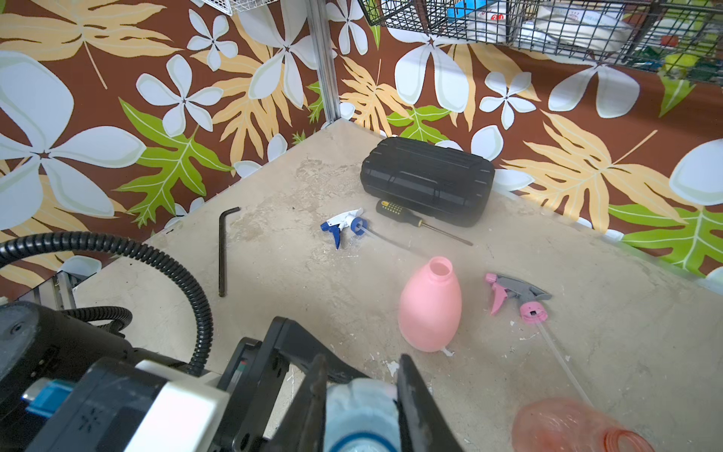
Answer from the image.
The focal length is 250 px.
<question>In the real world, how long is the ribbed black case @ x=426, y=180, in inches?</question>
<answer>9.7 inches</answer>
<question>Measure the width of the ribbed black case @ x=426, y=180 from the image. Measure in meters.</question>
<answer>0.141 meters</answer>
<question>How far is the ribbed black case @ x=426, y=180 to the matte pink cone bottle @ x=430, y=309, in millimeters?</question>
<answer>254 millimeters</answer>
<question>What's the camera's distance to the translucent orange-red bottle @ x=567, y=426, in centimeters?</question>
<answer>23.1 centimeters</answer>
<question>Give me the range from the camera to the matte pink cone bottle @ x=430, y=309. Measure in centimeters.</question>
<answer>29.2 centimeters</answer>
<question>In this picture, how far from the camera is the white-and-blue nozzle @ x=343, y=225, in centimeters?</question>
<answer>49.9 centimeters</answer>
